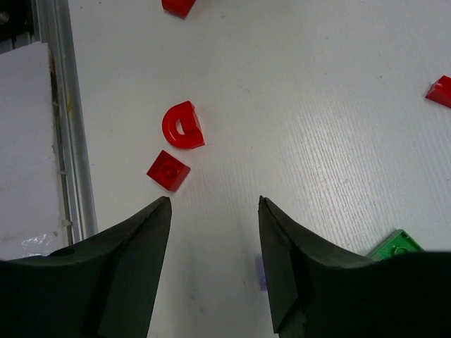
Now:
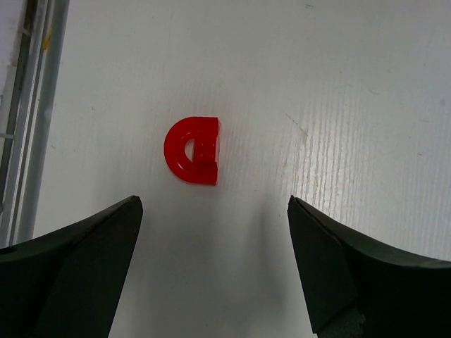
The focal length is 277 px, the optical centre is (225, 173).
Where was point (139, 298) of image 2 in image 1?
[181, 241]
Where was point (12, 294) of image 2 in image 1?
on the gripper
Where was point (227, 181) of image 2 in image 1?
[211, 139]
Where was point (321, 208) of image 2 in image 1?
[278, 130]
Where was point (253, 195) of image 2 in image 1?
[231, 141]
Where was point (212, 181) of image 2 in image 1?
[200, 142]
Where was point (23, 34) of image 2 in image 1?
[54, 105]
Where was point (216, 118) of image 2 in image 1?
[188, 101]
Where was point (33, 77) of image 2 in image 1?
[67, 130]
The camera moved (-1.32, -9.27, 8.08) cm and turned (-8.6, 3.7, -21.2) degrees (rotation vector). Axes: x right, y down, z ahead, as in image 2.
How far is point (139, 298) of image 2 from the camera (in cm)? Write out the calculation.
Same point in image 1: (181, 241)
Lens distortion: small
Corrected for the turn = (181, 241) rotated by (8.6, -3.7, 21.2) degrees = (150, 176)
Parallax in y = 176 - 298 = -122 px
Pixels from centre = 176 - 173 = 3 px
Depth = (focal length · move down - pixels from centre · move ahead) / parallax = (277 · (-9.27) - 3 · 8.08) / (-122) = (-2567.79 - 24.24) / (-122) = -2592.03 / (-122) = 21.2 cm
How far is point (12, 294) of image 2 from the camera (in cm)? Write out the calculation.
Same point in image 1: it moves with the camera, so can't triangulate
Depth by eye ≈ 6.1 cm
